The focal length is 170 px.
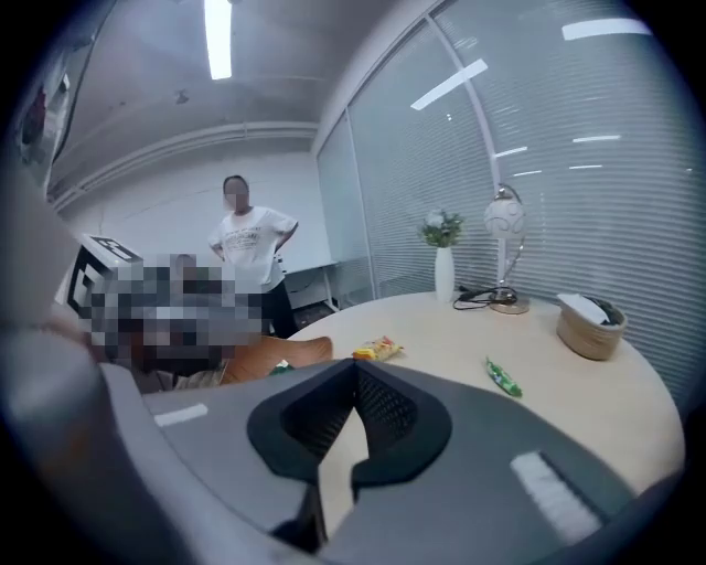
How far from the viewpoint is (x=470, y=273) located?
0.742 metres

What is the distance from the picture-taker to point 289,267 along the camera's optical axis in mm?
2266

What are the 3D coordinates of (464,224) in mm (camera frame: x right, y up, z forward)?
(531, 267, 710)

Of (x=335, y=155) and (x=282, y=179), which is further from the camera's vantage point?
(x=282, y=179)

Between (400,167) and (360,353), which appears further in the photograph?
(400,167)

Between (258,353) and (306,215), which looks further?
(306,215)

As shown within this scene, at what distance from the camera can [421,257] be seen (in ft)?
3.299

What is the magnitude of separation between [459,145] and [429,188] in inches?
10.99

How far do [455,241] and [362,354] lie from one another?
20.02 inches

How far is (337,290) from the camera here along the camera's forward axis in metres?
2.532

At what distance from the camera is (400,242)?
1.142 metres

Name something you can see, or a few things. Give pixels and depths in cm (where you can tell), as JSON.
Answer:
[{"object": "candy", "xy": [505, 376]}, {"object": "snack packet", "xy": [376, 349], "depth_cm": 34.6}, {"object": "person", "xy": [250, 253]}]

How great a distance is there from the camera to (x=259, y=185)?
6.644 feet

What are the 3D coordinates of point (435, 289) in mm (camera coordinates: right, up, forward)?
(484, -66, 966)

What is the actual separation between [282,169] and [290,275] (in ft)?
5.298

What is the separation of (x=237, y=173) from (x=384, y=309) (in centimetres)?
278.1

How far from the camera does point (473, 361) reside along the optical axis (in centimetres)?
28.7

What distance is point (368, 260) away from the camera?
156.5 centimetres
